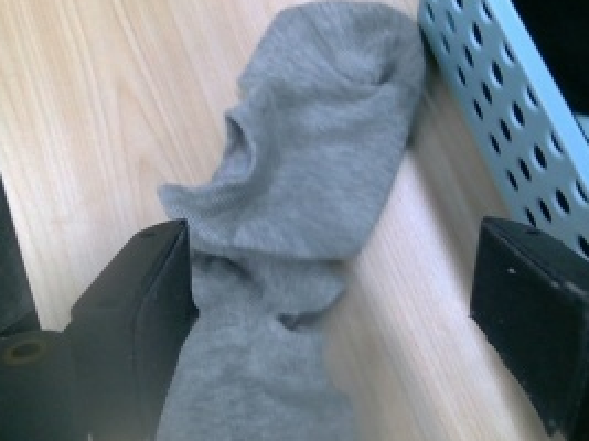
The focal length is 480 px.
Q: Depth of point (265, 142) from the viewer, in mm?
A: The range from the camera to point (265, 142) is 201 millimetres.
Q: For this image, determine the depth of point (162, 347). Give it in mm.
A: Along the camera's viewing axis, point (162, 347) is 82 millimetres out.
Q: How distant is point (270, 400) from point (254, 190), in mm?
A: As the crow flies, point (254, 190) to point (270, 400) is 81 millimetres.
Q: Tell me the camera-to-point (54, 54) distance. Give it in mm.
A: Measured from the camera, point (54, 54) is 237 millimetres away.
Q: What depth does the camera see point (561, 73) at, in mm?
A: The range from the camera to point (561, 73) is 195 millimetres.
